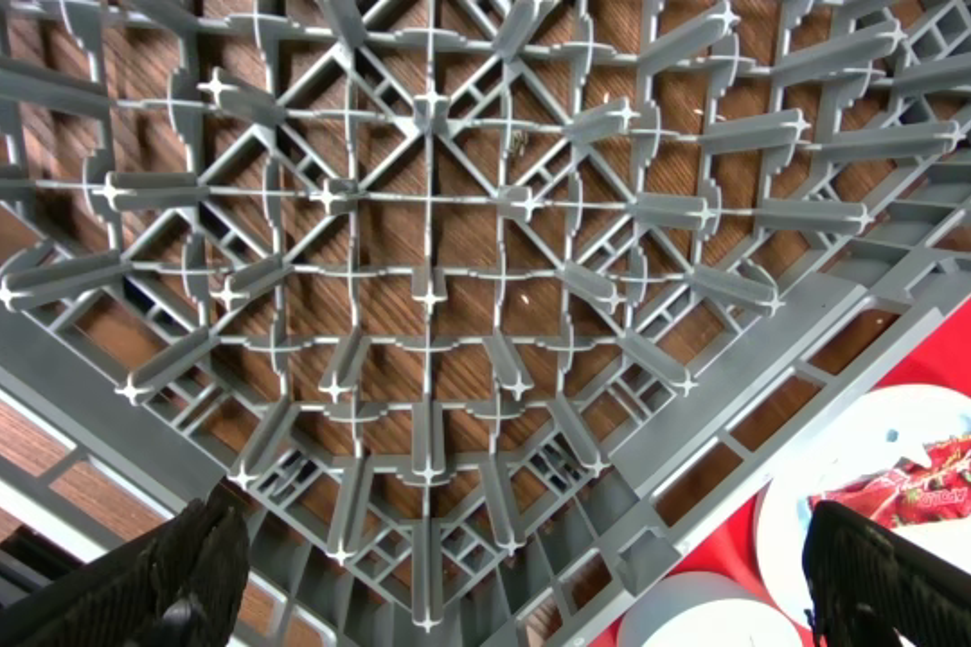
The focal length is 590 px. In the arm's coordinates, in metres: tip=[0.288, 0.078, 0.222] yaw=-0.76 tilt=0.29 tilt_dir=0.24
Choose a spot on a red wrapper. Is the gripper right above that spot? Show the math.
Red wrapper: pixel (914, 495)
Going straight down, the gripper lands at: (456, 299)
Gap right in the image ≈ 0.286 m
Gap up in the image ≈ -0.128 m
Image right, in the arm's axes = (cos(yaw), sin(yaw)) = (cos(-0.76), sin(-0.76)) = (0.725, -0.689)
Image up, in the arm's axes = (-sin(yaw), cos(yaw)) = (0.689, 0.725)
Move = gap right * image right + gap up * image up = 0.286 * (0.725, -0.689) + (-0.128) * (0.689, 0.725) = (0.119, -0.290) m
Target = tip + move = (0.288, 0.078) + (0.119, -0.290) = (0.407, -0.212) m
Length of the move = sqrt(0.119^2 + (-0.290)^2) = 0.313 m
Lined up (within 0.02 m)? 0.313 >= 0.02, so no
